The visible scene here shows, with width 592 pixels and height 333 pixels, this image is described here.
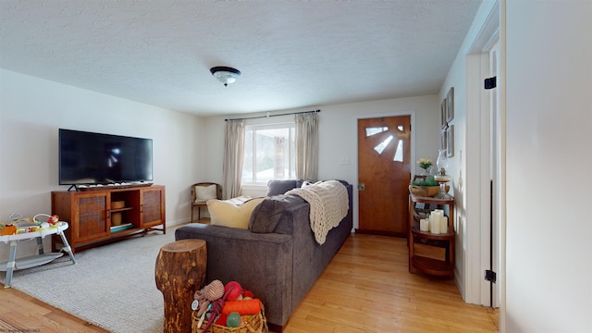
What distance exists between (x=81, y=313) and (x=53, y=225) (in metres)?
1.46

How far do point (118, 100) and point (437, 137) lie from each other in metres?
5.07

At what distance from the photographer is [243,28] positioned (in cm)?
192

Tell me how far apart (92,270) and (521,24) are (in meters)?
4.01

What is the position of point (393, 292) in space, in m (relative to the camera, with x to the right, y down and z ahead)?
(0.88, 1.13, 2.13)

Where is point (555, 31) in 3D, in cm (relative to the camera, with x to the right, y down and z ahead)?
(92, -48, 84)

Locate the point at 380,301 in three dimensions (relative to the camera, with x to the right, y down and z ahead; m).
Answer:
(0.71, 1.13, 2.00)

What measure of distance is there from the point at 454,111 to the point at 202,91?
10.6 ft

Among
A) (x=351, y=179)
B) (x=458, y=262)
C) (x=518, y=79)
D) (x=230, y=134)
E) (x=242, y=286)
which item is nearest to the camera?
(x=518, y=79)

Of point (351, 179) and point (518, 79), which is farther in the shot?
point (351, 179)

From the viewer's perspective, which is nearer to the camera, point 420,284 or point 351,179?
point 420,284

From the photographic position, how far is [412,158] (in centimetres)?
384

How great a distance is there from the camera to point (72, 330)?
1640mm

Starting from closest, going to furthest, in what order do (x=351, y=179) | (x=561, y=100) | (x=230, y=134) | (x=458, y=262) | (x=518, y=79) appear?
(x=561, y=100)
(x=518, y=79)
(x=458, y=262)
(x=351, y=179)
(x=230, y=134)

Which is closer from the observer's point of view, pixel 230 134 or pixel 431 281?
pixel 431 281

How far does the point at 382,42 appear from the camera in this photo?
84.8 inches

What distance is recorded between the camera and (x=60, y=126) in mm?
3191

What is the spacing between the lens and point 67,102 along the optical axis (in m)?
3.24

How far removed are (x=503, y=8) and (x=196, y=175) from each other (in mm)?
5344

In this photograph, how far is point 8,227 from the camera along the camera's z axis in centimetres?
239

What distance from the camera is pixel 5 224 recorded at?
106 inches

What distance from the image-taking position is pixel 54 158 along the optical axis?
124 inches

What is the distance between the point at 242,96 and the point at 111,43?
181 centimetres
